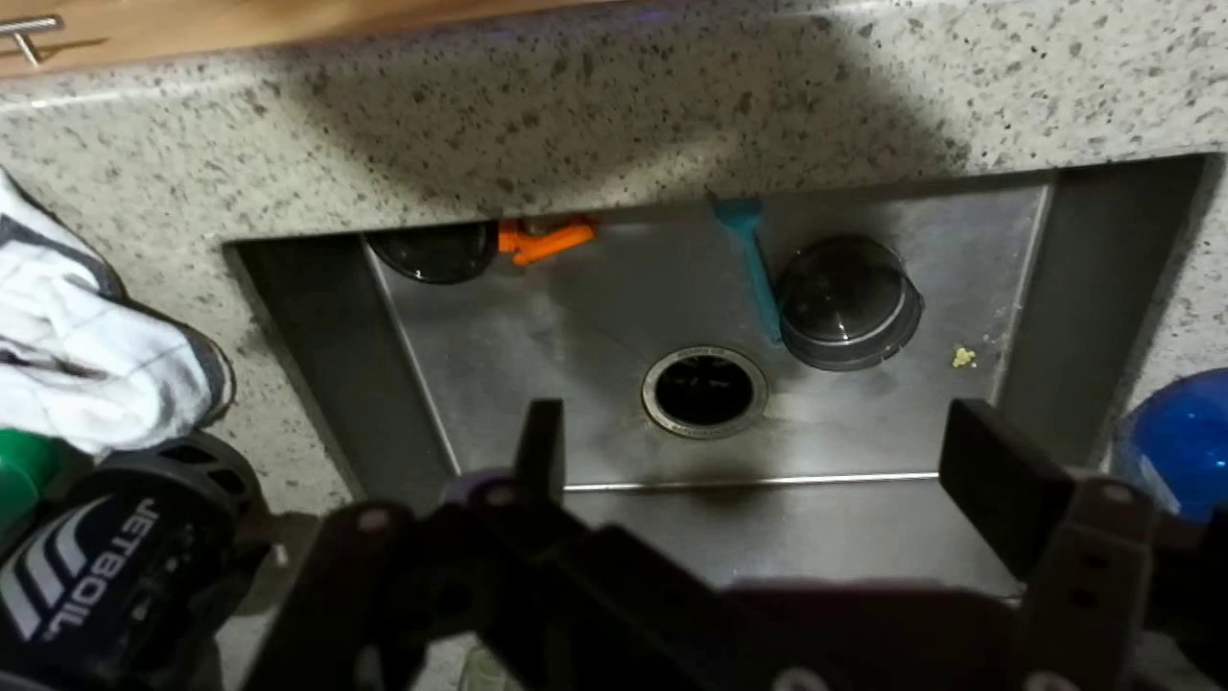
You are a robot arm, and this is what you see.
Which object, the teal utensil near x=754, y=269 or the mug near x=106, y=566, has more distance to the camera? The teal utensil
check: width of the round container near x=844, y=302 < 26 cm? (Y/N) Y
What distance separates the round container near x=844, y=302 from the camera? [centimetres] 55.6 cm
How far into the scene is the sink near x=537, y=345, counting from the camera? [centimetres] 62.7 cm
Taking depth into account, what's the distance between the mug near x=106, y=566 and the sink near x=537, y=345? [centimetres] 34.0 cm
